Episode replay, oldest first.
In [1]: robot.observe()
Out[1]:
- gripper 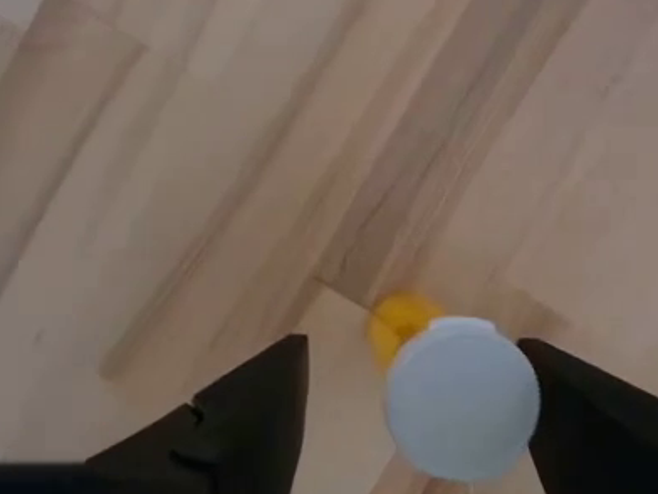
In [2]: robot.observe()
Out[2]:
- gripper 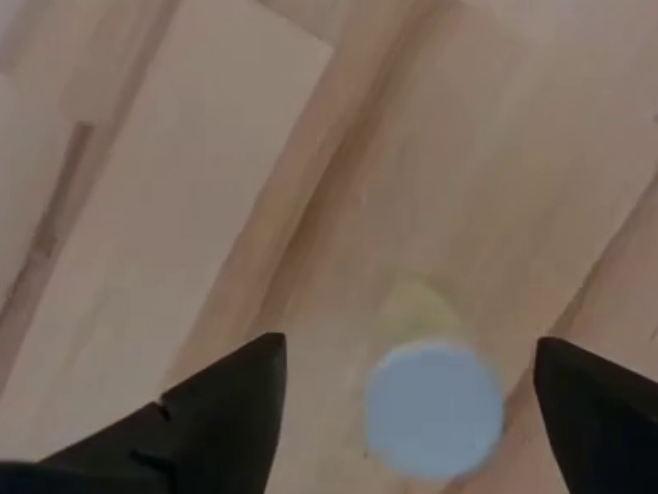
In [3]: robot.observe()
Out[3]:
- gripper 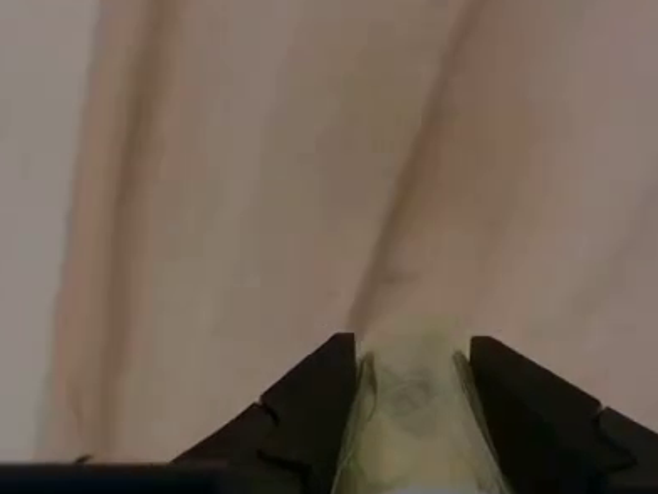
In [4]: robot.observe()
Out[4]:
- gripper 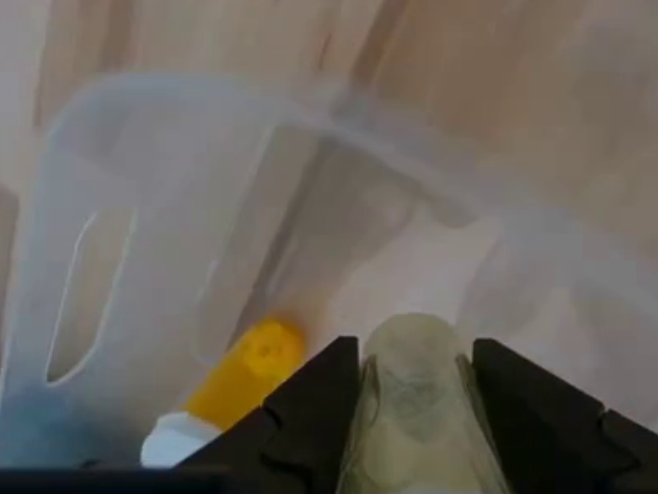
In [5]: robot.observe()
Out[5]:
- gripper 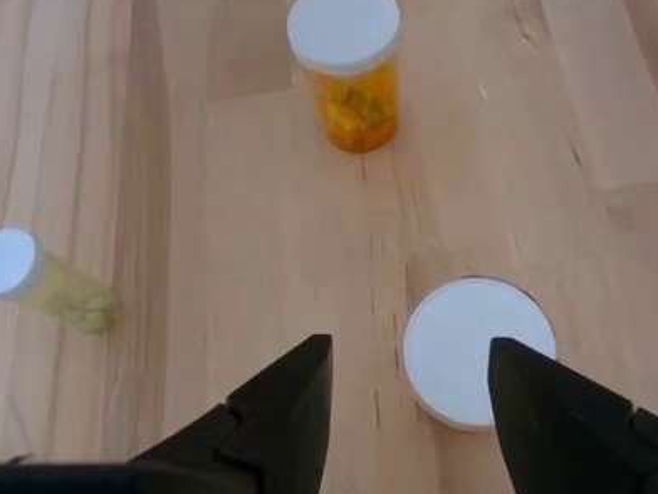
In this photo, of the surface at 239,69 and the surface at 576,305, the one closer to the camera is the surface at 576,305.
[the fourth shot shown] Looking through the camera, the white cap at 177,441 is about 14 centimeters away.
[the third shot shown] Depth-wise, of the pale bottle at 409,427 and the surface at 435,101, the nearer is the pale bottle at 409,427.
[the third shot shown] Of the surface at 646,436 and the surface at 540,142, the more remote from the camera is the surface at 540,142.
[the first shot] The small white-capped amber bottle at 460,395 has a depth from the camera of 9 centimeters.
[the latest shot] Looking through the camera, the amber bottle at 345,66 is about 21 centimeters away.
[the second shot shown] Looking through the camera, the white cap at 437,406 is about 10 centimeters away.
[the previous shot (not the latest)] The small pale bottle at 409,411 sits 8 centimeters from the camera.
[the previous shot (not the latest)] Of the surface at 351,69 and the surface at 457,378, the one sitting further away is the surface at 351,69.
